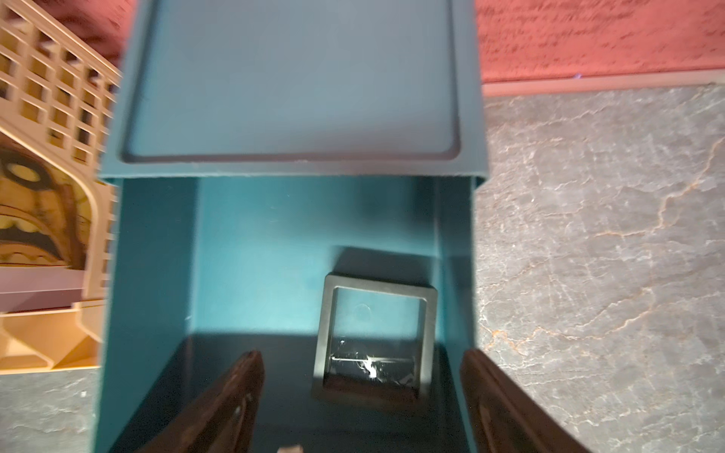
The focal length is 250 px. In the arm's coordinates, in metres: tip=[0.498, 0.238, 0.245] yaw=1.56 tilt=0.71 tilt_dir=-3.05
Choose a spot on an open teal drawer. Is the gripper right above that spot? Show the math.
Open teal drawer: at (149, 274)
Spot straight below the gripper: (369, 331)
Gap right in the image ≈ -0.126 m
Gap up in the image ≈ 0.033 m
Image right, in the arm's axes = (cos(yaw), sin(yaw)) = (cos(1.56), sin(1.56)) = (0.011, 1.000)
Image up, in the arm's axes = (-sin(yaw), cos(yaw)) = (-1.000, 0.011)
Move = gap right × image right + gap up × image up = -0.126 × (0.011, 1.000) + 0.033 × (-1.000, 0.011) = (-0.034, -0.126) m
Target = tip + move = (0.498, 0.238) + (-0.034, -0.126) = (0.464, 0.112) m
Length of the move = √((-0.034)² + (-0.126)²) = 0.131 m
Lined up (within 0.02 m)? 0.131 ≥ 0.02, so no
